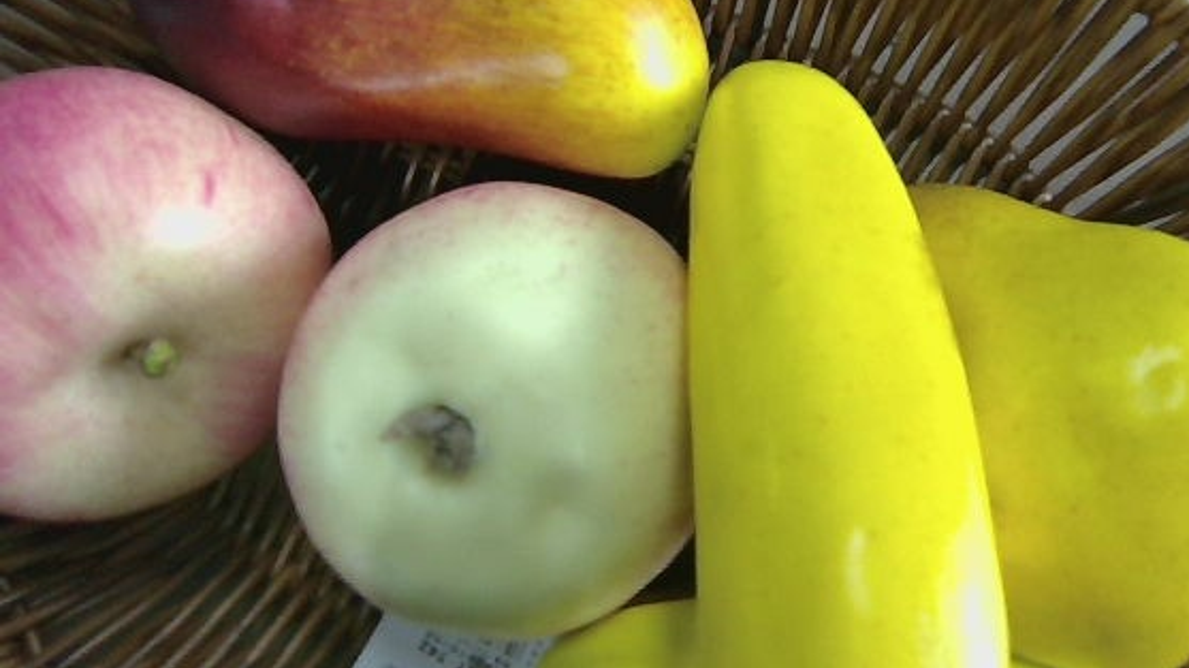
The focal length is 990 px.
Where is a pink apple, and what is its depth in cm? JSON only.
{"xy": [167, 248], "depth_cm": 16.7}
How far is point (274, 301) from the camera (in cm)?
18.2
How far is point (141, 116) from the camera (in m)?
0.172
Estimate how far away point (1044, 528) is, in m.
0.146
